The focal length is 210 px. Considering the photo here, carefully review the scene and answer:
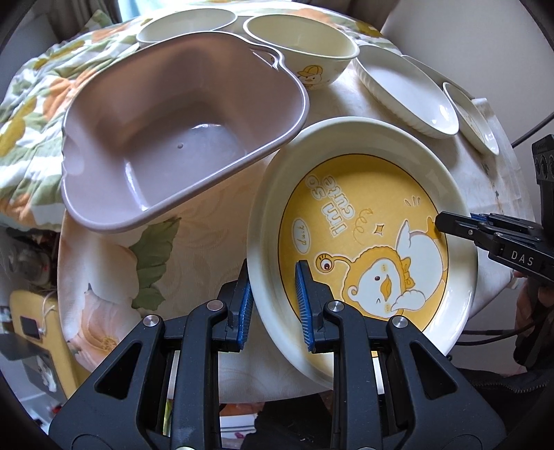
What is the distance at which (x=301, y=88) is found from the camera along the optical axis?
11.8 cm

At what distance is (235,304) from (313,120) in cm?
18.8

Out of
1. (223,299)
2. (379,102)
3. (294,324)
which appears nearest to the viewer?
(223,299)

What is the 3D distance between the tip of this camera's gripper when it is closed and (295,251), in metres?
0.016

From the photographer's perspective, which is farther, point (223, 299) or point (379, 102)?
point (379, 102)

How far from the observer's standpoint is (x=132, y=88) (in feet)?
0.447

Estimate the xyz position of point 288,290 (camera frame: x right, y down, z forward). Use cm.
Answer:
(0.6, 4.6, 12.0)

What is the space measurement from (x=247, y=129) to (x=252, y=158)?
0.301ft

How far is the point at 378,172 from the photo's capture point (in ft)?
0.534

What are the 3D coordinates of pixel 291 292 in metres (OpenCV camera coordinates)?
(0.008, 0.047, 0.120)

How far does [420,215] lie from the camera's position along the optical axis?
0.156 meters

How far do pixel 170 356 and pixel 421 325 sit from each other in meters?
0.170

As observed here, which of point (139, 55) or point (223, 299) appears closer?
point (223, 299)

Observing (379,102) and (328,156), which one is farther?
(379,102)

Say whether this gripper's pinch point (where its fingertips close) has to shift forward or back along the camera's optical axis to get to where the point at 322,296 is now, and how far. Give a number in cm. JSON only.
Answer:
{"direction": "back", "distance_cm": 4.6}

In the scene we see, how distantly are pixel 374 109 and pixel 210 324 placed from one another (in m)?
0.282

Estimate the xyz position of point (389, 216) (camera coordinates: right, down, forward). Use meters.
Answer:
(0.090, 0.002, 0.155)

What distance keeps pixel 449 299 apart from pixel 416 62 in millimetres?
422

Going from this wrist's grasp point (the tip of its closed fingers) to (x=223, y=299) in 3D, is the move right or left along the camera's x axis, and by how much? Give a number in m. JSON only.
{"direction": "left", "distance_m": 0.023}

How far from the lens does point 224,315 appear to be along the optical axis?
75 millimetres

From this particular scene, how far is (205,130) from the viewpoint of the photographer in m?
0.180

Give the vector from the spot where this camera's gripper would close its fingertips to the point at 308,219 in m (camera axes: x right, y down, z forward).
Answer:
(0.021, -0.031, 0.013)

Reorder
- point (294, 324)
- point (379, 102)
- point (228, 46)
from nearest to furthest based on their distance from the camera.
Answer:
point (294, 324) → point (228, 46) → point (379, 102)

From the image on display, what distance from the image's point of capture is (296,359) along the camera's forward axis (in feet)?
0.284

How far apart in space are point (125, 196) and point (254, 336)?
14.5 cm

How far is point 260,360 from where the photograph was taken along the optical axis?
0.398 feet

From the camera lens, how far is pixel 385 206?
0.157 meters
